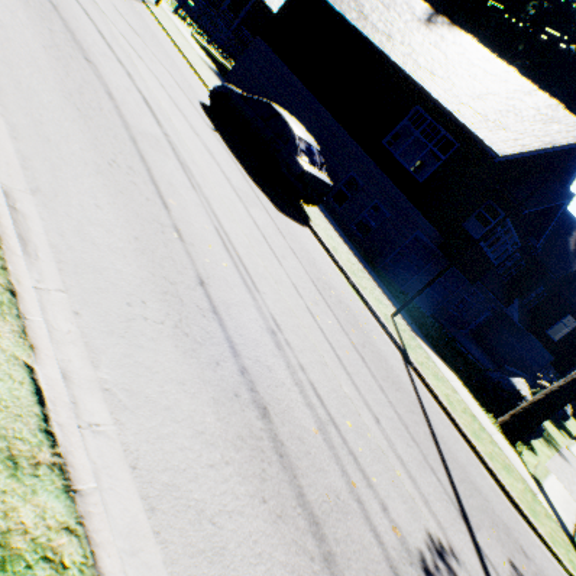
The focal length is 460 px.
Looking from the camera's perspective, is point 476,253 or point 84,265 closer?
point 84,265

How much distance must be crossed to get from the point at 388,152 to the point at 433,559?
17718 millimetres

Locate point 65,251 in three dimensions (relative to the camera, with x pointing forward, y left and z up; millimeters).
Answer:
(4594, 2054, 323)

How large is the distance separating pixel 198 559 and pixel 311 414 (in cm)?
270

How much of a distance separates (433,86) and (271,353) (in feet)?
58.8

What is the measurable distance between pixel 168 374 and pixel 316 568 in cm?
213

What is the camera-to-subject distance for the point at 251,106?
1404 centimetres

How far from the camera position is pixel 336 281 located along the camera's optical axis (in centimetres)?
1139

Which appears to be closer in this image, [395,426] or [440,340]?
[395,426]

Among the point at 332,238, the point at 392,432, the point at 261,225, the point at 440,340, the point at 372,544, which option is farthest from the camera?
the point at 440,340

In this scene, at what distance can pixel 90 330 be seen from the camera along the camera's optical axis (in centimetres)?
402

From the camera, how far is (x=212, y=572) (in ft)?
10.1

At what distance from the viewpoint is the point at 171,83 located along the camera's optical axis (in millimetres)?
13605

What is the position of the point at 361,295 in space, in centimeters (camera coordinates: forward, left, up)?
(1201, -195, -24)

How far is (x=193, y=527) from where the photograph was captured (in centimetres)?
323

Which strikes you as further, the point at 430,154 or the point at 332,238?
the point at 430,154

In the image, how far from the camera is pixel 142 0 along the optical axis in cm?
2122

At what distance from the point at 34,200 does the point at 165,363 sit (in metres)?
2.09

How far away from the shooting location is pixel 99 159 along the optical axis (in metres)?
6.58

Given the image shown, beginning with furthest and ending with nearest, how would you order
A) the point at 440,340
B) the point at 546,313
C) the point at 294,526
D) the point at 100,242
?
1. the point at 546,313
2. the point at 440,340
3. the point at 100,242
4. the point at 294,526

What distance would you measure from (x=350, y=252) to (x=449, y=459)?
8.30 metres

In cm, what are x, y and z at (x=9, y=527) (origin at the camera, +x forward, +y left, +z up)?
(237, 138, -121)

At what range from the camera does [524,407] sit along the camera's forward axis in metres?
12.8
